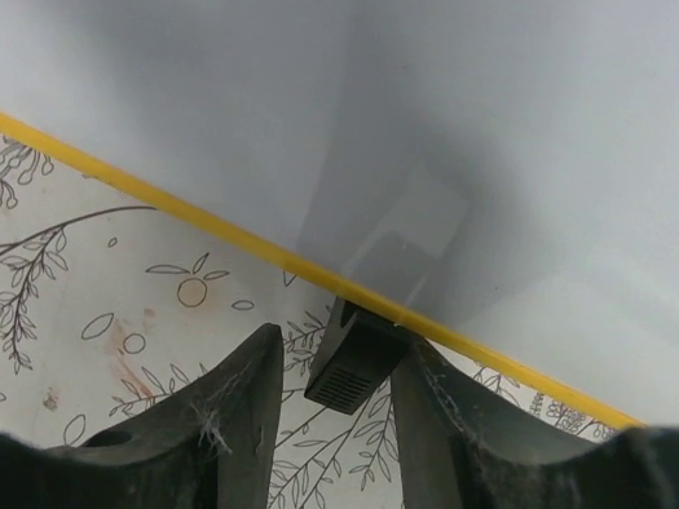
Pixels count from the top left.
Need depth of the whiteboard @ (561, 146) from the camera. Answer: 6.0 in
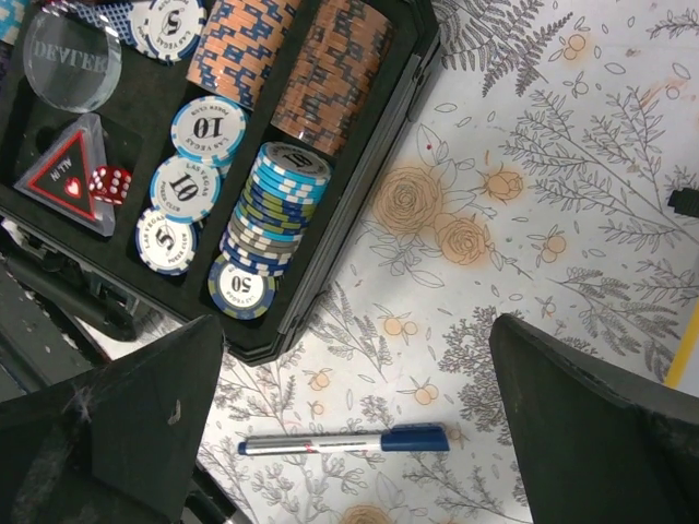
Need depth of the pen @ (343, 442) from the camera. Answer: 12.0 in
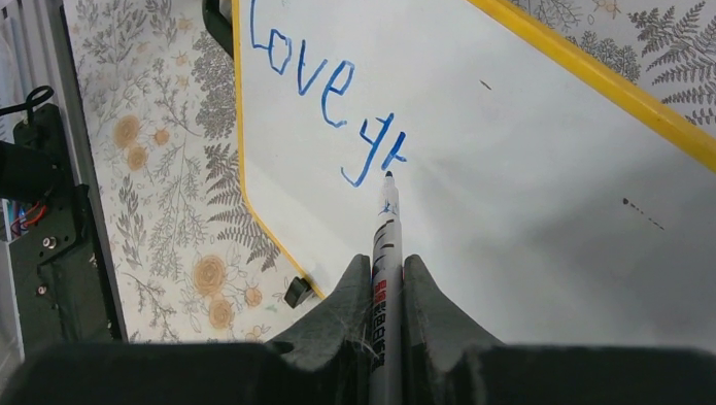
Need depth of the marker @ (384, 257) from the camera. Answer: 5.6 in
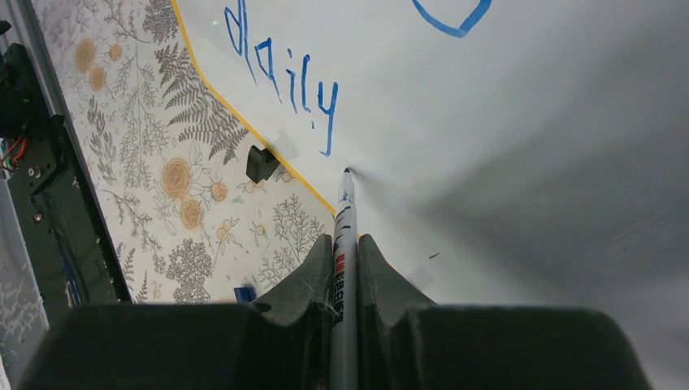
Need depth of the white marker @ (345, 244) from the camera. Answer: 4.9 in
